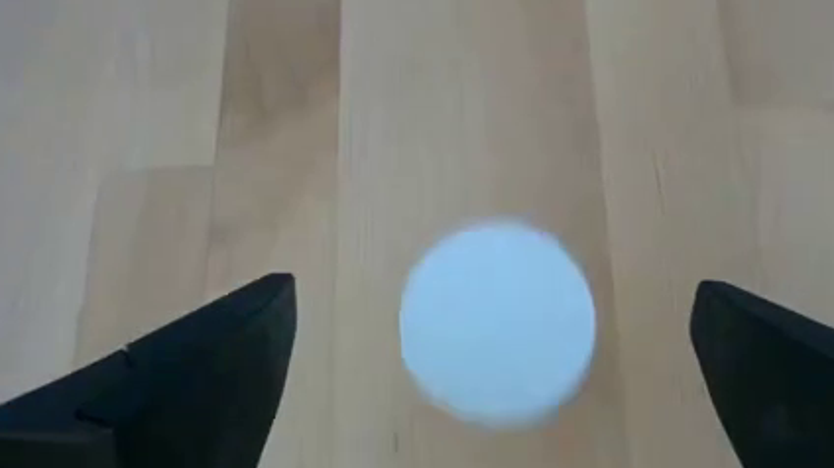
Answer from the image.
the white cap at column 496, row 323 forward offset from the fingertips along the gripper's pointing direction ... 0.029 m
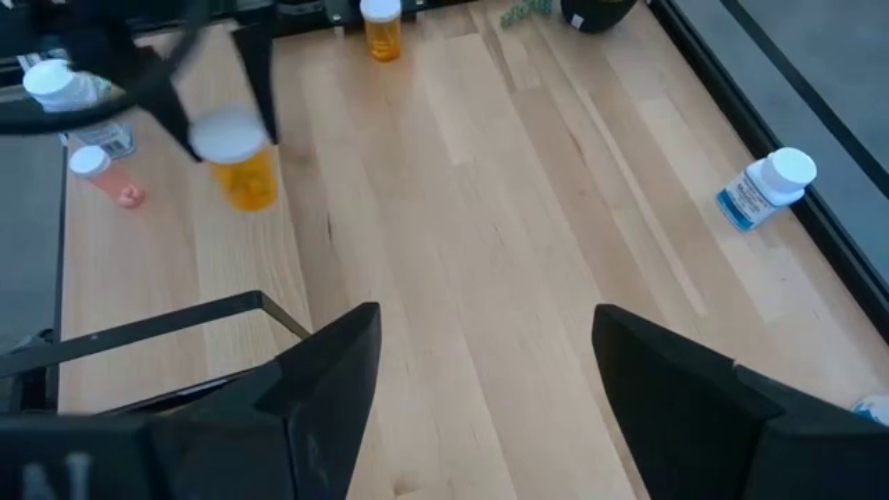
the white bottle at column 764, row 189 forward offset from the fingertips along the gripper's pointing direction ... 0.320 m
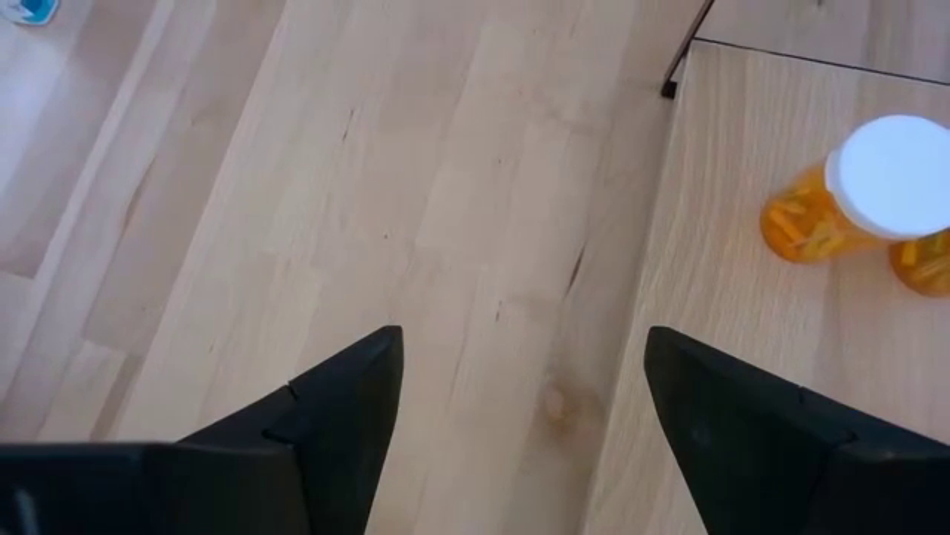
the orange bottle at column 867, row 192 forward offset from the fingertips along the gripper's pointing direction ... 0.074 m
